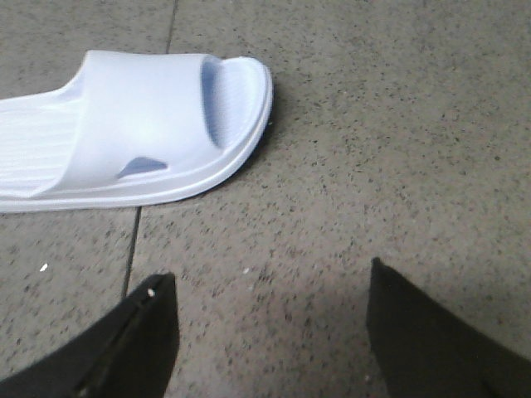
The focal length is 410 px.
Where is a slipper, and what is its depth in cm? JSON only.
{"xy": [141, 130], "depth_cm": 26.1}
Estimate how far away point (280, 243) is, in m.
0.260
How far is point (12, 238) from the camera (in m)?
0.281
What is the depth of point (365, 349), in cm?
22.5
